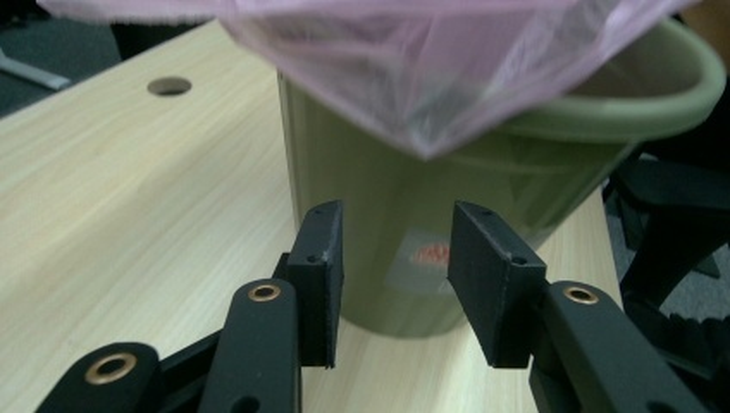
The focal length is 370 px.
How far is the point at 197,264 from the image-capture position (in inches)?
11.06

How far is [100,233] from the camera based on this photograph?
0.288 metres

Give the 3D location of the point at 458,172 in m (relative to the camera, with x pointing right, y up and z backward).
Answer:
(0.037, 0.013, -0.143)

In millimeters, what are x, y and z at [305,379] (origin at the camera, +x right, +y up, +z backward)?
(-36, -109, -233)

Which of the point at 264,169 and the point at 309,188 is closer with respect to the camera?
the point at 309,188

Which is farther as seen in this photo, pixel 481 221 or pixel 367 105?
pixel 367 105

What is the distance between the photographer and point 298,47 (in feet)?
0.404

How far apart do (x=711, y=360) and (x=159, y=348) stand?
478 mm

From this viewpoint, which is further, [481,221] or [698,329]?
[698,329]

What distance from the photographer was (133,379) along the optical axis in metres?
0.050

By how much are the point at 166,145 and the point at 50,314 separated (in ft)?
0.614

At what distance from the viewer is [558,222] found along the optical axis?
17.7cm

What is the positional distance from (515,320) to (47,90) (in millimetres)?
2029

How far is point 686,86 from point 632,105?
0.067 meters

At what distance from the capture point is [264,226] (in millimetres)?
316

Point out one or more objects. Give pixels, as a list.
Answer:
- bag (414, 59)

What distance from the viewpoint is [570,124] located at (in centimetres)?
11.2

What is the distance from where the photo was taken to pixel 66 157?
0.342 m
